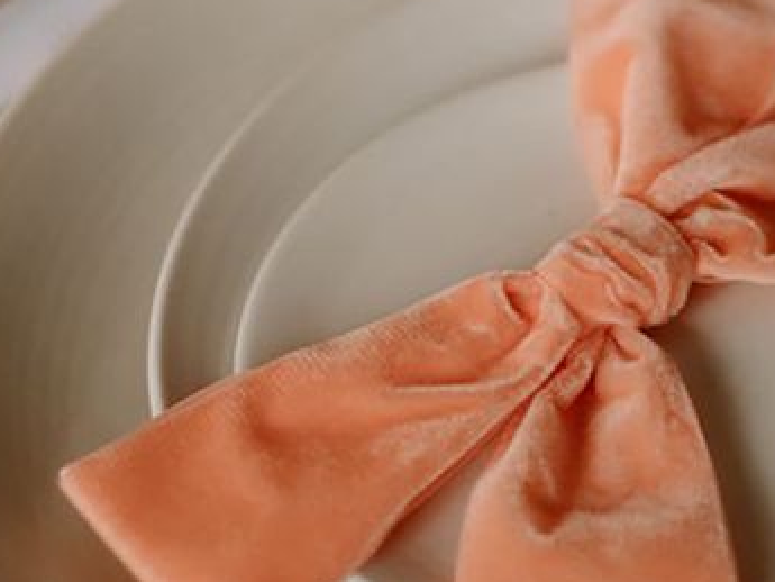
I'd like the distance from the camera to the bow knot. (Unit: centimeters)
Answer:
Approximately 72.7 cm.
The bow knot width in centimeters?
Answer:
Approximately 2.8 cm.
How far does the peach velvet bow lie from the point of view of this shot in centimeters?
Answer:
Approximately 71.3 cm.
Looking at this photo, what's the depth of the white salad plate at [767, 371] in centimeters?
Answer:
Approximately 73.1 cm.
